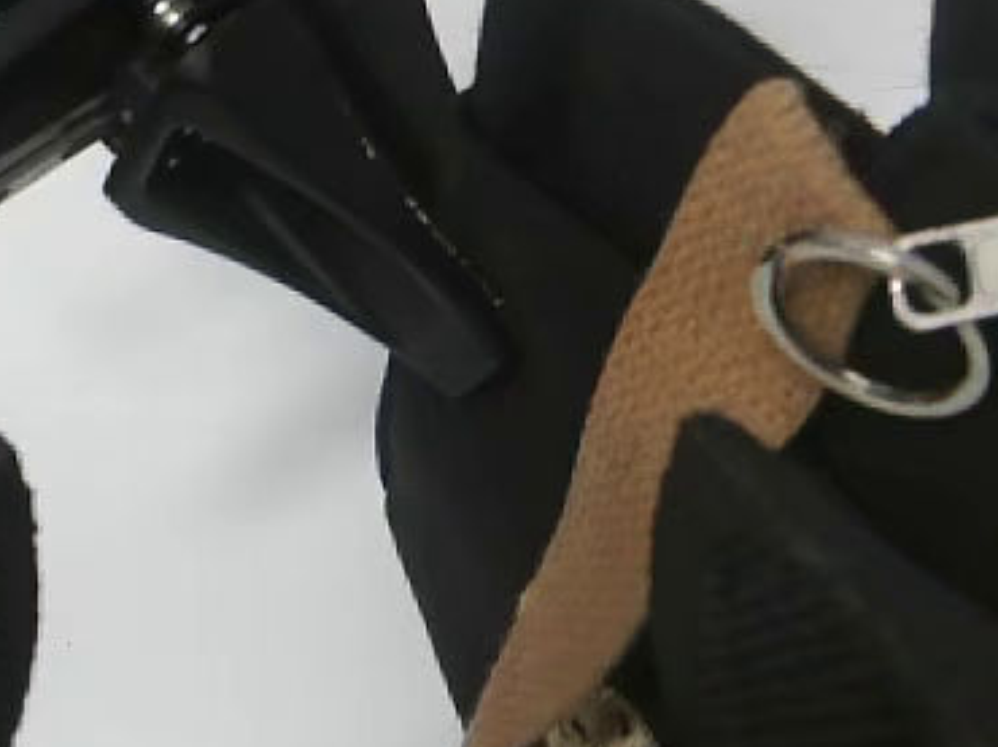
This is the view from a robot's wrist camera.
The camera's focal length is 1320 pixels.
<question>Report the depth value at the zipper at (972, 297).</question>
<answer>around 0.131 meters</answer>
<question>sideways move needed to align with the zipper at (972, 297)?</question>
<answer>0.062 meters to the right</answer>
